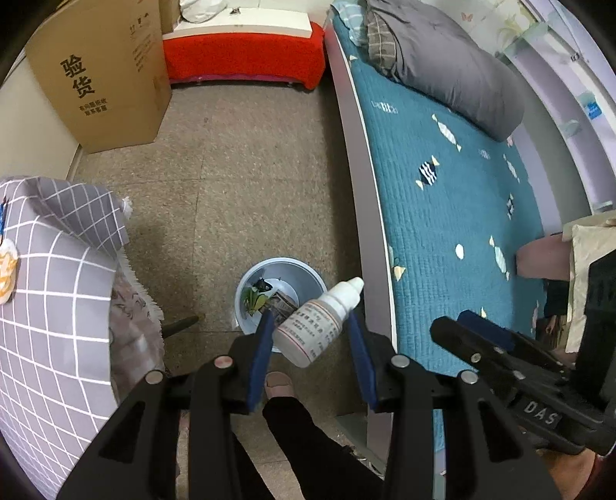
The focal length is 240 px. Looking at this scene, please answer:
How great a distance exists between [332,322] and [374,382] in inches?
2.07

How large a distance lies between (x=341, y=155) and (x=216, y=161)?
570 millimetres

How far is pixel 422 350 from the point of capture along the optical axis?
480 millimetres

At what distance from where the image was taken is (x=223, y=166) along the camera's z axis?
889 millimetres

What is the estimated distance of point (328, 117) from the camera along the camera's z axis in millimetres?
1077

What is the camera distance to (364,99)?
61.9 centimetres

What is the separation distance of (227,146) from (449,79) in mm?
967

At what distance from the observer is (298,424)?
0.56 m

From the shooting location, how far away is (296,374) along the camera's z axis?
0.81 metres

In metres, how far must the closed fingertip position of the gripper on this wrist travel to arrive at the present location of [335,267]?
0.80

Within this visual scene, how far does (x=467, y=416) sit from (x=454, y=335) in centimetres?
7.4

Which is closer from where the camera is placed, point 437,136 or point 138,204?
point 437,136

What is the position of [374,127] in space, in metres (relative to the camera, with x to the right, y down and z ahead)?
(0.185, -0.375, 0.592)

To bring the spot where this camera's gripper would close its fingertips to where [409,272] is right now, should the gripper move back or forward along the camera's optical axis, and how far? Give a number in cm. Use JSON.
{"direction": "forward", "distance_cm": 38.0}

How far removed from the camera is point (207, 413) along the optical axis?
52 mm

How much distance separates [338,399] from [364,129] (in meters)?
0.97

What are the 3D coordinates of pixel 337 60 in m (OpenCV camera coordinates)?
(0.117, -0.845, 0.746)

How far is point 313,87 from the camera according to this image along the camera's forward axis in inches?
40.40

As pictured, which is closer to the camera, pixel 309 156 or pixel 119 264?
pixel 119 264

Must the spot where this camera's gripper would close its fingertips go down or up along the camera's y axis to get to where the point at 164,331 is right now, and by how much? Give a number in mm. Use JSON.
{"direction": "down", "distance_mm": 143}

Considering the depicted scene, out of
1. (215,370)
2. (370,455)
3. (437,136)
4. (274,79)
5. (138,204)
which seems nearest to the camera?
(215,370)

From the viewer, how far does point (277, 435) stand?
1.794 feet

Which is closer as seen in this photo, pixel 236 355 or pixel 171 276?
pixel 236 355

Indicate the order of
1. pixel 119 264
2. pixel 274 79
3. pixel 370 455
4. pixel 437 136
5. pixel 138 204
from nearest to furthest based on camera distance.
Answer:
1. pixel 119 264
2. pixel 370 455
3. pixel 437 136
4. pixel 138 204
5. pixel 274 79

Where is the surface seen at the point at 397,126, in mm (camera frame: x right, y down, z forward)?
(268, -402, 612)

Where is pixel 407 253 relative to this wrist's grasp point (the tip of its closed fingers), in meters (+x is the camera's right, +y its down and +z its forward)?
(0.227, -0.044, 0.389)

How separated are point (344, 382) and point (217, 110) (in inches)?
53.32
